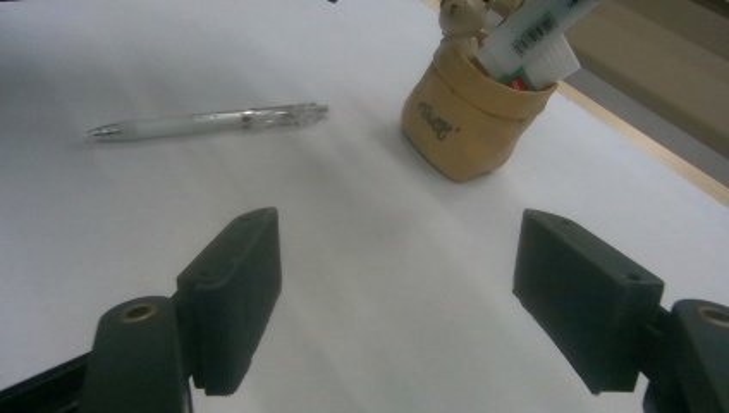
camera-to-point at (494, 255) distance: 22.9cm.
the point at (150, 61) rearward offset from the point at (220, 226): 7.3cm.
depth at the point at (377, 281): 19.7cm.
